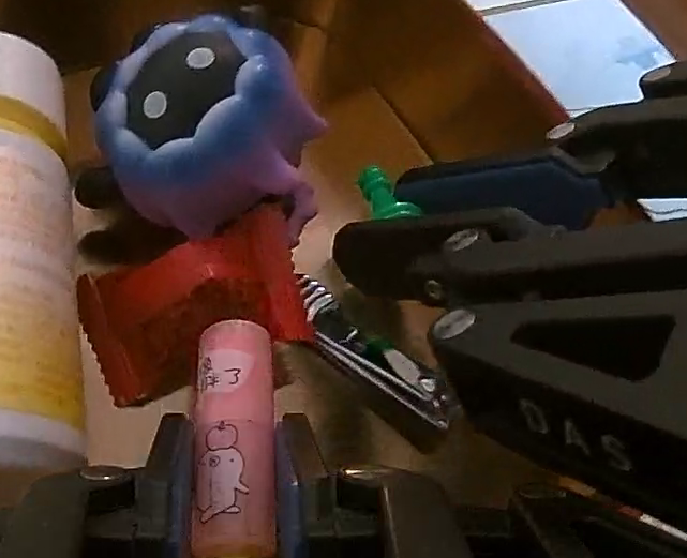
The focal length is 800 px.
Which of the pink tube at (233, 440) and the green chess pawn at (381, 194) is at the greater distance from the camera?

green chess pawn

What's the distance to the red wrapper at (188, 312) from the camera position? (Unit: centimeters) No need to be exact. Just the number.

17

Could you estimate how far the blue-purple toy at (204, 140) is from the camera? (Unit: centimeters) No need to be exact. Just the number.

17

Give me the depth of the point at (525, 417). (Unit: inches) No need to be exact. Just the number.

4

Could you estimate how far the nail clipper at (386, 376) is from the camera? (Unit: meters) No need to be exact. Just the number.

0.19

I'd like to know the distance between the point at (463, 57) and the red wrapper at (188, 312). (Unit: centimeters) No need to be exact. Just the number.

10

